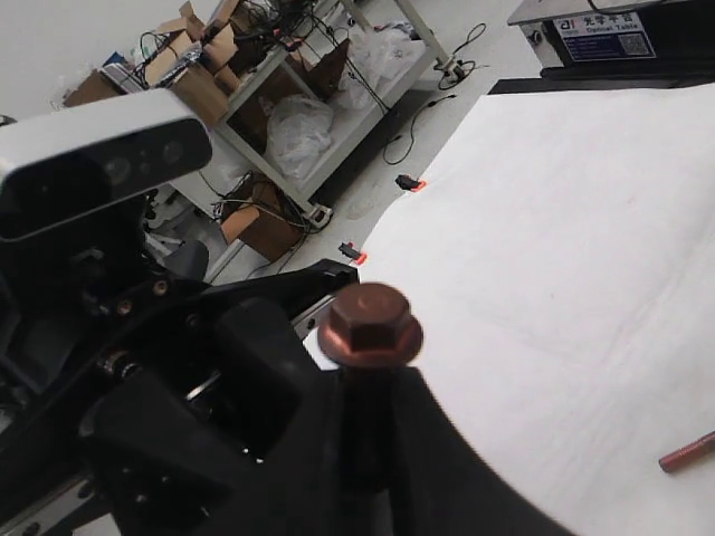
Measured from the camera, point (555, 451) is 39 centimeters away.
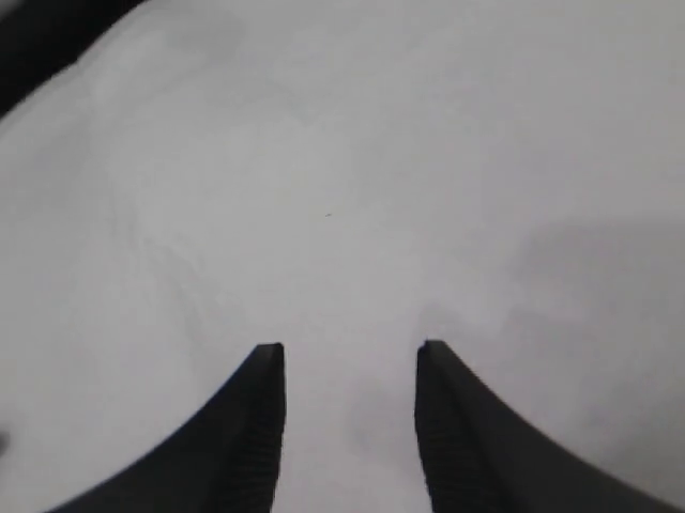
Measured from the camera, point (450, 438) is 10 centimeters away.
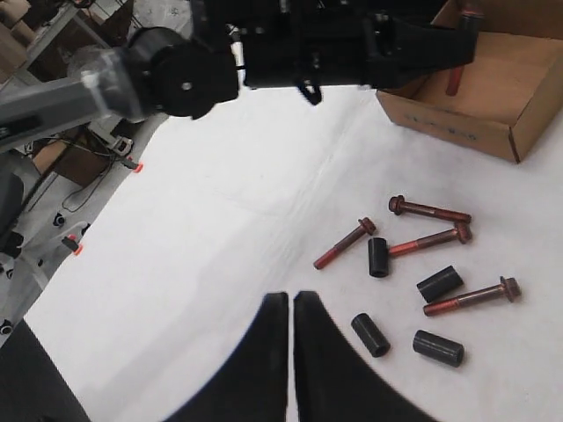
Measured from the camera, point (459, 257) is 37 centimeters away.
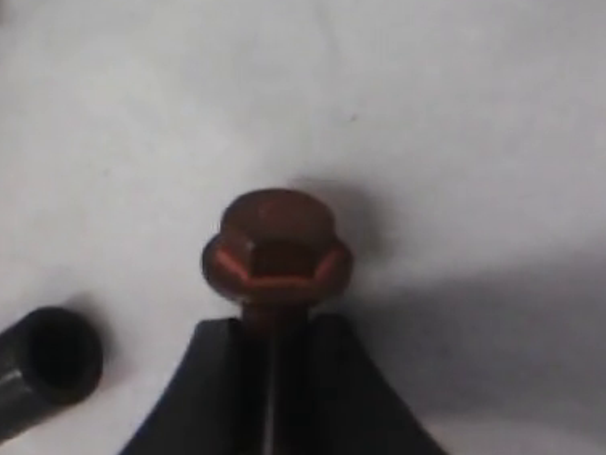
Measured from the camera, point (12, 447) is 16 centimeters away.
